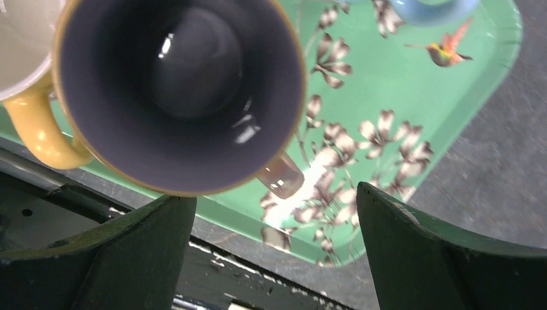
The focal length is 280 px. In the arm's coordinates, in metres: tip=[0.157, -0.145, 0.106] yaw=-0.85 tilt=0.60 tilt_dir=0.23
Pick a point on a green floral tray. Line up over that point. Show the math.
Green floral tray: pixel (397, 96)
Where the gripper would land: (240, 140)
Error right in the picture: about 0.152 m
Error up in the picture: about 0.029 m
Picture right, in the arm's axes = (cos(yaw), sin(yaw)) = (cos(-0.85), sin(-0.85)) = (0.660, -0.751)
Picture up, in the arm's axes = (-sin(yaw), cos(yaw)) = (0.751, 0.660)
Move = error right * picture right + error up * picture up = 0.152 * (0.660, -0.751) + 0.029 * (0.751, 0.660) = (0.122, -0.095) m
Target = tip + move = (0.157, -0.145) + (0.122, -0.095) = (0.279, -0.240) m
Length of the move = sqrt(0.122^2 + (-0.095)^2) = 0.155 m
Already lined up (within 0.02 m)? 0.155 >= 0.02, so no
